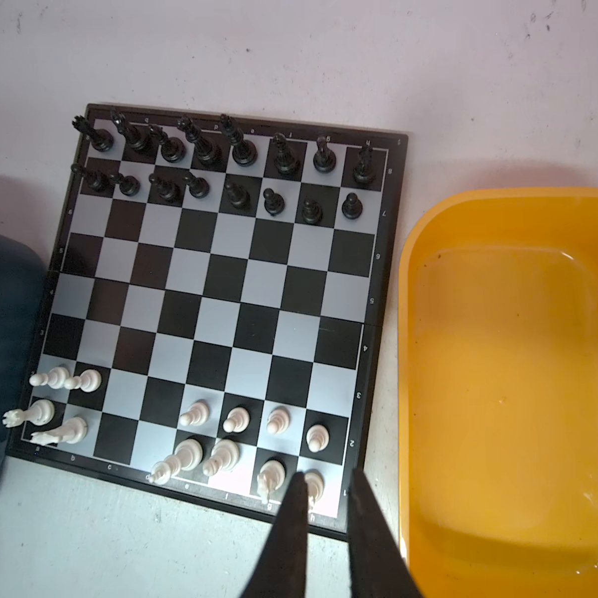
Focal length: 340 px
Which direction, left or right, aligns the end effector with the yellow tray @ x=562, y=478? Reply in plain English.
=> right
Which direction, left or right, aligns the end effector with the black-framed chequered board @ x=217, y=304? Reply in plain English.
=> left
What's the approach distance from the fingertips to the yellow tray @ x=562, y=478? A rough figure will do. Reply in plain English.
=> Still 9 centimetres.
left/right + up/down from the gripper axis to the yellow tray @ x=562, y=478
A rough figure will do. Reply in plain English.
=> Move 17 centimetres right and 12 centimetres down.
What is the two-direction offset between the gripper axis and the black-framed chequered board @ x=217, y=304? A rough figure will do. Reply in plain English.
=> You'd move 8 centimetres left and 4 centimetres down.
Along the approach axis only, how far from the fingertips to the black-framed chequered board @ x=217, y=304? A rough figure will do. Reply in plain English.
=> Approx. 17 centimetres.
